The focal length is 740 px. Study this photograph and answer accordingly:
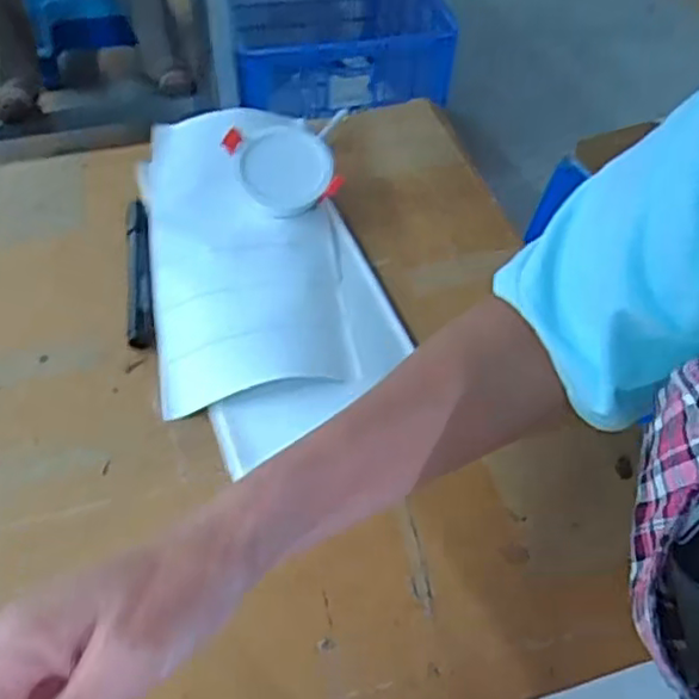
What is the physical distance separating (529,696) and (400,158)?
0.405 m

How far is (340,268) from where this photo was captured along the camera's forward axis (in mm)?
521

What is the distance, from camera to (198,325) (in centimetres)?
47.9

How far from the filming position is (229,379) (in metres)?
0.444

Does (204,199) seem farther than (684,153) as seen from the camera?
Yes

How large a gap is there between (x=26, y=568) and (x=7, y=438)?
8.9cm

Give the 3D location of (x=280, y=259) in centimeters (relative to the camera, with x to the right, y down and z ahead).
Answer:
(-4.8, -6.3, 51.8)

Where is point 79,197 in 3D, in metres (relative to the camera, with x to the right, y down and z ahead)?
(-0.212, -0.120, 0.581)

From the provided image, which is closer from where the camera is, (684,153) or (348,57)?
(684,153)

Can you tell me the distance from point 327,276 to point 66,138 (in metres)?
1.492

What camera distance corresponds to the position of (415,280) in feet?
1.752

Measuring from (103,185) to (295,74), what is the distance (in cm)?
118.6

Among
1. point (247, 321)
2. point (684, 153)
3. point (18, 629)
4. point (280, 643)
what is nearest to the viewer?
point (18, 629)

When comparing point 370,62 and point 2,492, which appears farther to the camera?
point 370,62

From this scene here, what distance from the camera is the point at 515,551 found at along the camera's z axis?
0.395m

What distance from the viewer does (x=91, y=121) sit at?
1.776 metres

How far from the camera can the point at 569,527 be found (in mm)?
402

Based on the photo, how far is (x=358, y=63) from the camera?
1.634 metres

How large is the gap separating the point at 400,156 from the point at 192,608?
43.2 cm

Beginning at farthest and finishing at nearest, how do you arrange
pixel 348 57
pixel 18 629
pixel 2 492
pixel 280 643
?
pixel 348 57, pixel 2 492, pixel 280 643, pixel 18 629

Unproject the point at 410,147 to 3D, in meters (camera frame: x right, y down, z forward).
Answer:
(0.050, -0.165, 0.603)

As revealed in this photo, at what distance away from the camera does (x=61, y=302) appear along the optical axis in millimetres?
510

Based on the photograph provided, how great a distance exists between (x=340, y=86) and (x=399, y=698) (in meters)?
1.514
